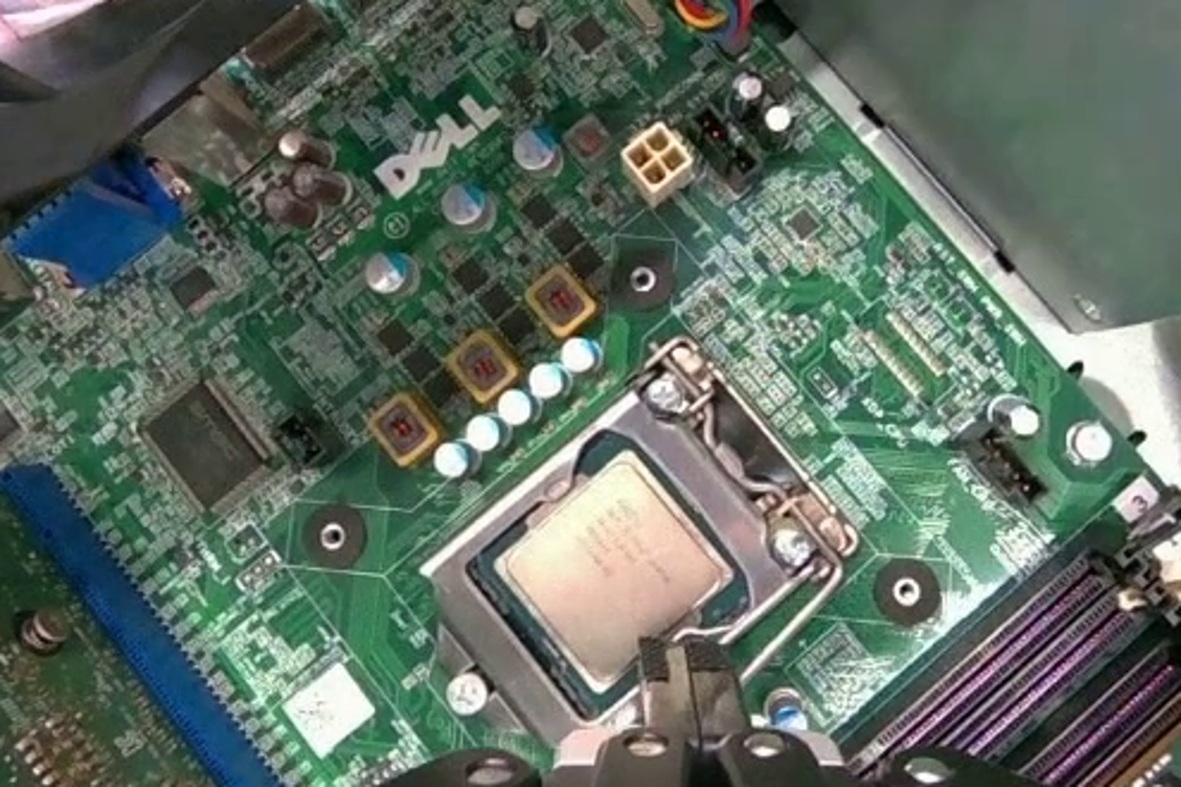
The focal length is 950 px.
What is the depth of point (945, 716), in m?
0.16
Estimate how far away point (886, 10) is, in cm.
15.8
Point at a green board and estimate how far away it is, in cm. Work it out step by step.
Location: (829, 301)
Opposite edges: (226, 690), (847, 132)
Span in the image = √((847 − 226)² + (690 − 132)²) = 835 px
Physical span ≈ 15.7 cm
Depth = focal length × physical span ÷ span in the image = 950 × 15.7 ÷ 835 = 17.9 cm
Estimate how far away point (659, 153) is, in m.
0.17
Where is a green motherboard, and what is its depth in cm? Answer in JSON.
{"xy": [246, 404], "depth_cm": 17.9}
